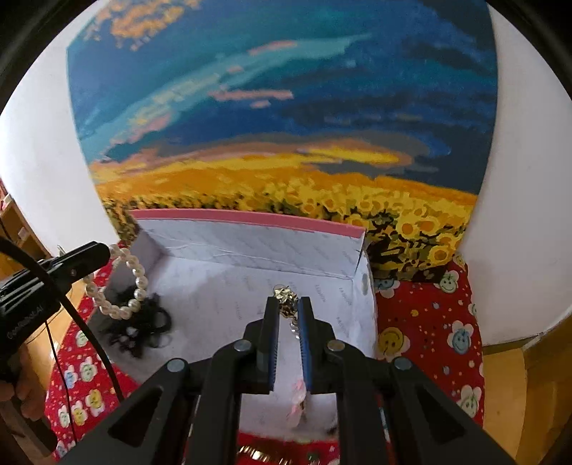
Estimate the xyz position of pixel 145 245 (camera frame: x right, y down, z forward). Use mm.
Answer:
(-194, -3, 255)

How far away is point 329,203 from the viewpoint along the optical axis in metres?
0.184

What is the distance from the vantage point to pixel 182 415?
46 mm

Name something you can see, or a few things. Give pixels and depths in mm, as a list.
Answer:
- red cloth (429, 322): 181 mm

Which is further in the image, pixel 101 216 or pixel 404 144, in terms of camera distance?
pixel 101 216

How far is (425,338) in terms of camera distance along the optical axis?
0.561 ft

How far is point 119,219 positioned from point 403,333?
40.8 cm

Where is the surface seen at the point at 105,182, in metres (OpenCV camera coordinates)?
(-0.261, -0.095, 0.224)

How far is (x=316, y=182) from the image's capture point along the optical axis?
173mm

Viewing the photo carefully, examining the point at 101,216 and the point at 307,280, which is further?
the point at 101,216

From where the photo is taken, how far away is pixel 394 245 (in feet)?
0.641

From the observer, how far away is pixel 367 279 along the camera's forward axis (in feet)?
0.565

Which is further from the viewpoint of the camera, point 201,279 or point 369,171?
point 201,279

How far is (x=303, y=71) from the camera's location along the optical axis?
115mm

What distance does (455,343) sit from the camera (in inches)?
6.25

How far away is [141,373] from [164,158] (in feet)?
0.753

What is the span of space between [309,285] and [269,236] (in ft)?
0.228

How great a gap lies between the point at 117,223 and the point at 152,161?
0.168m
